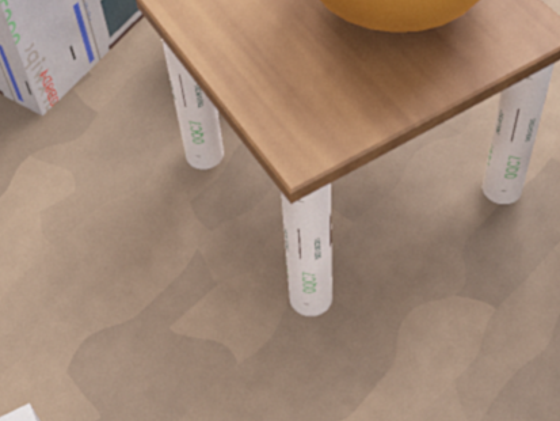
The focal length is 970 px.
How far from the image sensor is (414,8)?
32.1 cm

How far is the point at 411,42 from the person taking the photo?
356mm

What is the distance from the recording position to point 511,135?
393 mm

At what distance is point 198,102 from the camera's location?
0.413 meters

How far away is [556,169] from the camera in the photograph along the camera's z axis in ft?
1.446

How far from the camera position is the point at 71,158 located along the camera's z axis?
45.8 centimetres

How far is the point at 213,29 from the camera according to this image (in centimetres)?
36.5
